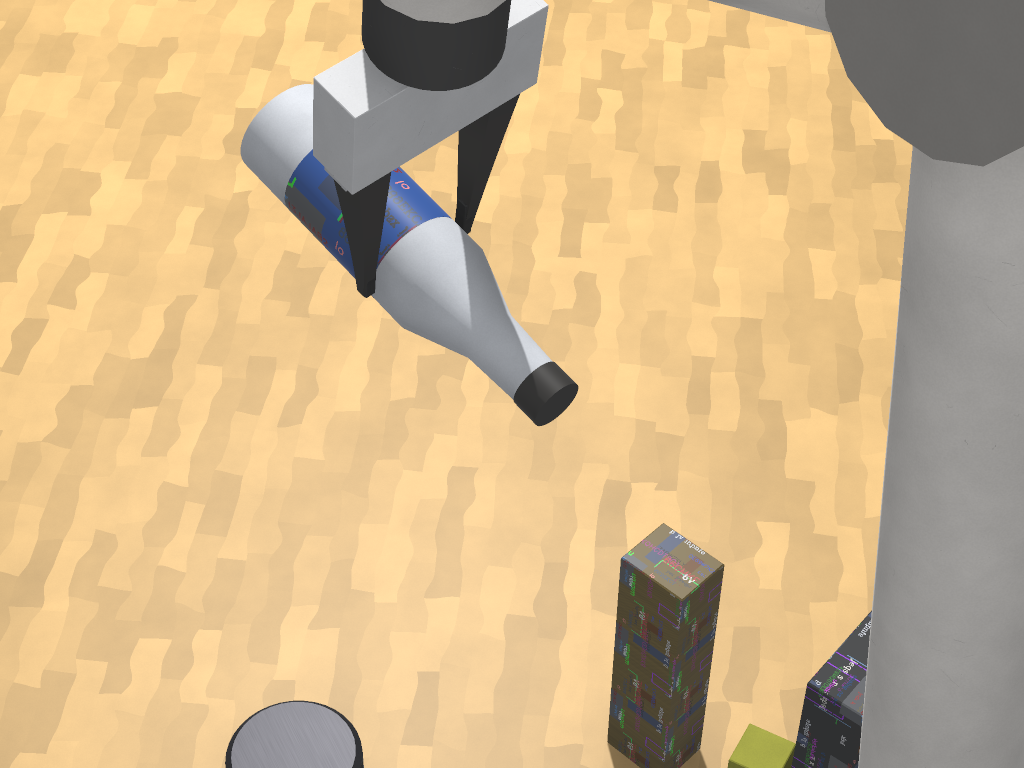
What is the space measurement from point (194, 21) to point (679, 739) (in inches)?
36.68

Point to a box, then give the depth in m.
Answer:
[663, 649], 1.144 m

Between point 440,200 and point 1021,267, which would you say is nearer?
point 1021,267

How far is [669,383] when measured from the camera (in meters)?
1.491

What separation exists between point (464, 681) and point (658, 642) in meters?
0.191

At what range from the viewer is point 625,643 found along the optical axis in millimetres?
1172

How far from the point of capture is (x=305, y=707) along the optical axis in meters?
1.228

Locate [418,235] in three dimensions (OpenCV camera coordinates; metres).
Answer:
(-0.049, -0.078, 1.018)

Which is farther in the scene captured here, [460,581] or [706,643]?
[460,581]

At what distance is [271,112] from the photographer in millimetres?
1057

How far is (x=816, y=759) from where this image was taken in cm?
112.2

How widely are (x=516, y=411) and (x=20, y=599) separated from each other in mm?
388

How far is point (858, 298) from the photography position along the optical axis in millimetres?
1563

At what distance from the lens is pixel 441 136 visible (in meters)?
0.937

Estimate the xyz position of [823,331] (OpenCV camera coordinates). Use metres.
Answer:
(0.246, -0.041, 1.535)

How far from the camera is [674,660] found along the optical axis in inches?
44.96

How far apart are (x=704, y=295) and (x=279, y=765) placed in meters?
0.563

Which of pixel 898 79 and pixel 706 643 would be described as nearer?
pixel 898 79
